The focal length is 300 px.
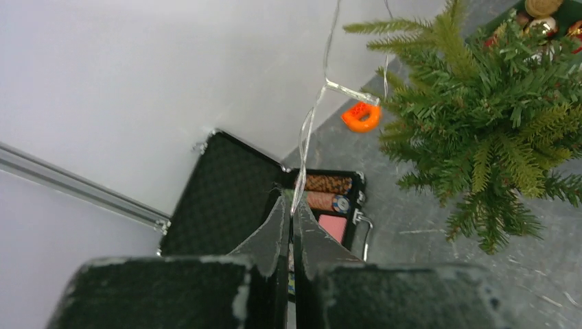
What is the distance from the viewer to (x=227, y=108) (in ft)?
2.207

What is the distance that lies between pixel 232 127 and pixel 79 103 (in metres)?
0.297

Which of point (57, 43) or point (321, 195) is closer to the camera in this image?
point (57, 43)

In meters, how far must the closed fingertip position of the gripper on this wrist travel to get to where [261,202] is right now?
0.589

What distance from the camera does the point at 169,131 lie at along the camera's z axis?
0.635 m

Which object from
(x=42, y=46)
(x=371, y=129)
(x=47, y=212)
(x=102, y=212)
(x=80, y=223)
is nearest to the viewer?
(x=42, y=46)

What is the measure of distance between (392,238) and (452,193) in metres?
0.314

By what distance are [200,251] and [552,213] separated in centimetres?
64.7

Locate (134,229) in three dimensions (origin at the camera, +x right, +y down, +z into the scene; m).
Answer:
(-0.355, 0.140, 0.650)

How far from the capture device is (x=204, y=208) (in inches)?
25.25

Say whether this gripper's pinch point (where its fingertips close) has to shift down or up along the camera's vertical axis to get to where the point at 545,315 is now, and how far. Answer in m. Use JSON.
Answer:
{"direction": "down", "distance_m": 0.201}

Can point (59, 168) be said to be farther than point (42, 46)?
Yes

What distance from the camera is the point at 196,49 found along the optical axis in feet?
1.867

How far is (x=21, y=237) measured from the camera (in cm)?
43.5

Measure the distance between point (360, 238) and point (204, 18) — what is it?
526 millimetres

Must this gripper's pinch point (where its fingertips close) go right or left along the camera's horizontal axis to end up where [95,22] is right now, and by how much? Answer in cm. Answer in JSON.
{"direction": "left", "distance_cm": 31.9}

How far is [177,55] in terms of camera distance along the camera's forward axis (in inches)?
21.96

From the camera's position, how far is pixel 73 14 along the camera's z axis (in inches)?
17.77

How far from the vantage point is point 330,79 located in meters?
0.769

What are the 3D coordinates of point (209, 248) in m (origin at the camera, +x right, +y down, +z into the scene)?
(-0.185, 0.177, 0.636)

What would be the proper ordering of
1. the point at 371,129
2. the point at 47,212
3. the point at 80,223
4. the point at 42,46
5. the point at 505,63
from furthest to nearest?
the point at 371,129
the point at 80,223
the point at 47,212
the point at 42,46
the point at 505,63

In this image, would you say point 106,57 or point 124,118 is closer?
point 106,57

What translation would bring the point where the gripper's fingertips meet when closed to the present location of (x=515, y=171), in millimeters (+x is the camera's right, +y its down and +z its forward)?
(187, -13, 99)

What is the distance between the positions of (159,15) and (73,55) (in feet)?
0.500

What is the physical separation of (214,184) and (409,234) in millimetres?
421

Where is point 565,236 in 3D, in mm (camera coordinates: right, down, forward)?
(423, 112, 463)

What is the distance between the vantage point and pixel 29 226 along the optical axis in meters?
0.458
